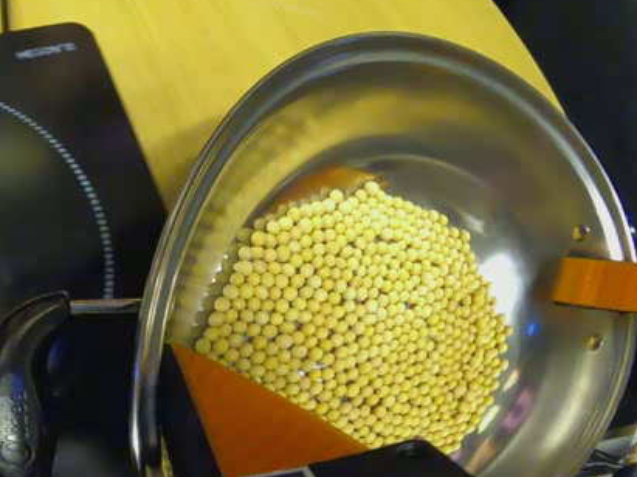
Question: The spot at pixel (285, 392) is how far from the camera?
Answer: Approximately 19.3cm.

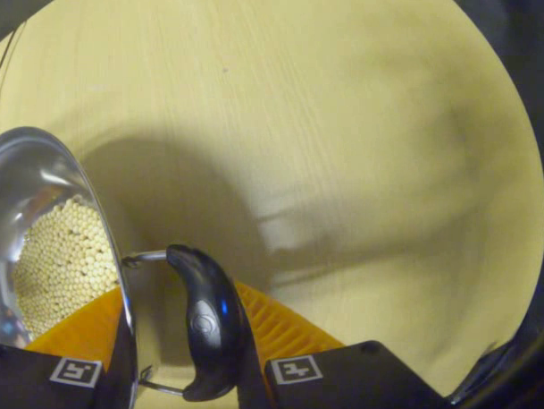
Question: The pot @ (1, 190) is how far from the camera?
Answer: Approximately 16.7cm.

